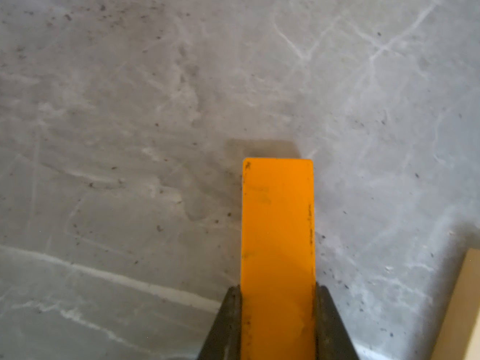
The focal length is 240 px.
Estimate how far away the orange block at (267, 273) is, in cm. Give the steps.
True size: about 2.6 cm
Edges: (240, 273), (315, 273)
Size in the image = 315 - 240 = 75 px
Depth = focal length * true size / size in the image = 240 * 2.6 / 75 = 8.3 cm
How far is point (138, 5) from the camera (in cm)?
11.2
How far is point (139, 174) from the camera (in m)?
0.10
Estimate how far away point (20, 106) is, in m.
0.10
